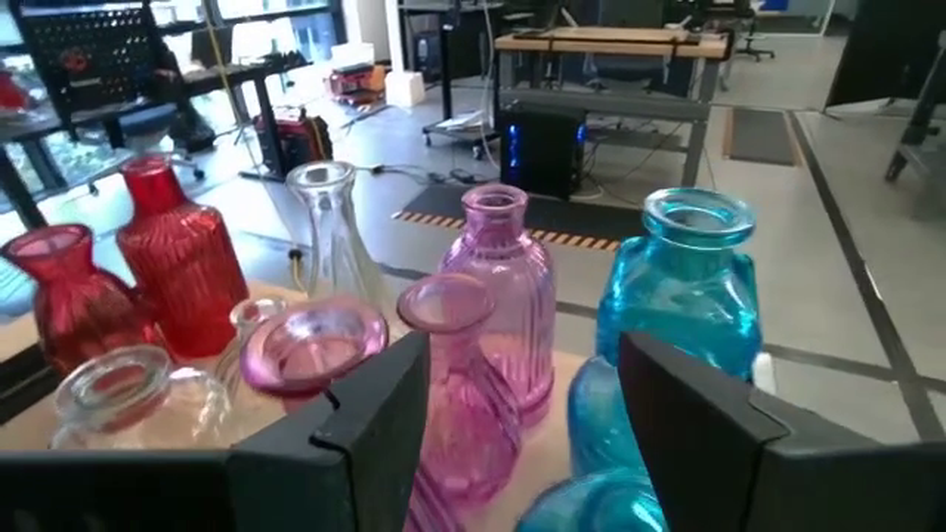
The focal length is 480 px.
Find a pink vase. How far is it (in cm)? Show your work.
Location: (470, 445)
Edges: (444, 273), (480, 504)
Apparent span = sqrt((480 - 444)^2 + (504 - 273)^2) = 234 px
True span: about 10.1 cm
Distance from the camera = focal length * true span / apparent span = 480 * 10.1 / 234 = 20.7 cm
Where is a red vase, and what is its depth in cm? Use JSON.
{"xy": [175, 244], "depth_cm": 28.1}
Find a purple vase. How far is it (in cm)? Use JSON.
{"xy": [494, 253], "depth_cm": 22.1}
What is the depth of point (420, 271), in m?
2.240
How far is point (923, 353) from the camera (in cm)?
169.6
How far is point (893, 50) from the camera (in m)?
3.521
